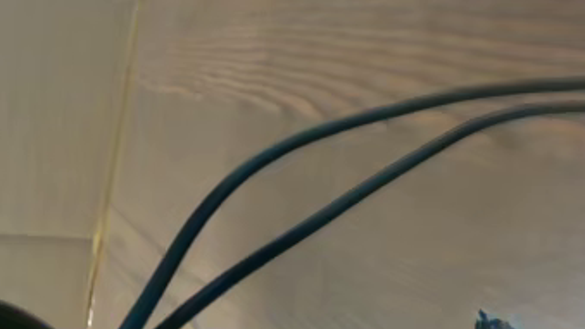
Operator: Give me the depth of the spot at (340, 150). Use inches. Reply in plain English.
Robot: 16.7 inches, roughly.
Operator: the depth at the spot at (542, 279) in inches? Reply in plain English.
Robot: Looks like 11.1 inches.
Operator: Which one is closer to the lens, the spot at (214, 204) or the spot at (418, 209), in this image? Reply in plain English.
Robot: Going with the spot at (418, 209).
